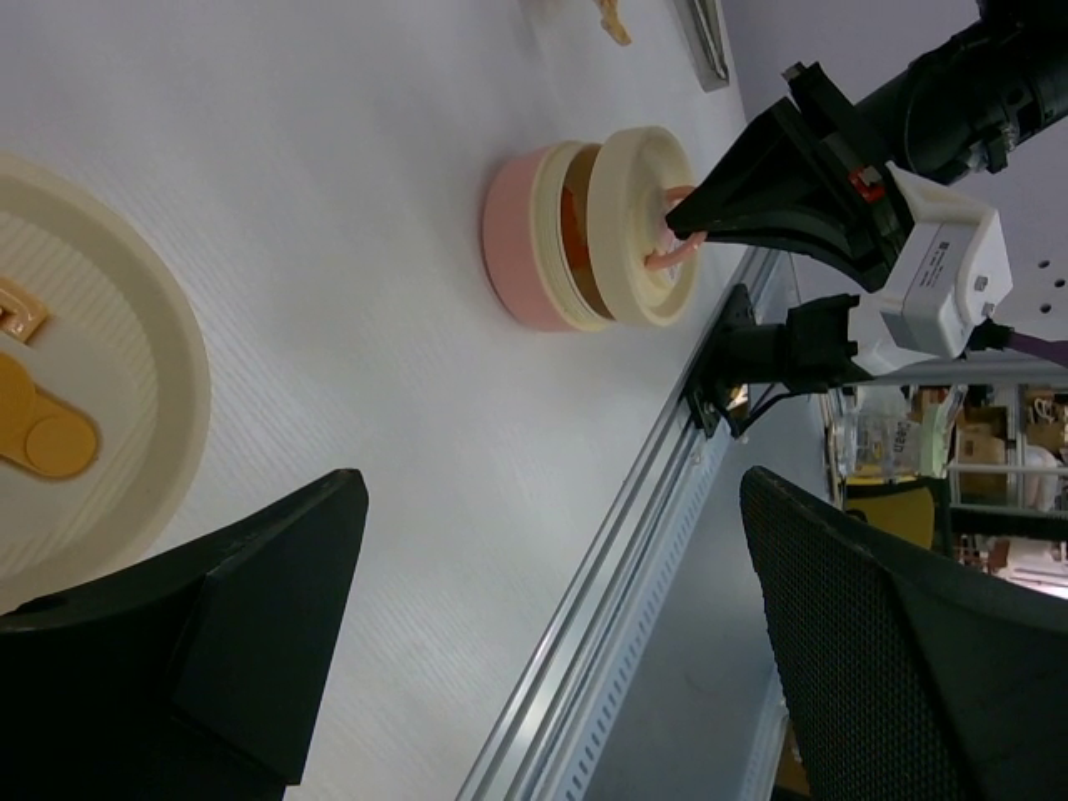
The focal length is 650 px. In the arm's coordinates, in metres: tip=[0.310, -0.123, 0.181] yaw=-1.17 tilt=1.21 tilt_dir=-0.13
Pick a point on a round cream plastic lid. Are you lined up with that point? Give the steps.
Round cream plastic lid: pixel (639, 166)
Going straight down, the gripper lands at: (198, 469)
Error right in the image ≈ 0.188 m
Error up in the image ≈ 0.162 m
Image right, in the arm's axes = (cos(yaw), sin(yaw)) = (cos(-1.17), sin(-1.17)) = (0.390, -0.921)
Image up, in the arm's axes = (-sin(yaw), cos(yaw)) = (0.921, 0.390)
Move = error right × image right + error up × image up = 0.188 × (0.390, -0.921) + 0.162 × (0.921, 0.390) = (0.223, -0.110) m
Target = tip + move = (0.310, -0.123) + (0.223, -0.110) = (0.533, -0.233) m
Distance to move = √(0.223² + (-0.110)²) = 0.249 m
Lined up (within 0.02 m)? 0.249 ≥ 0.02, so no
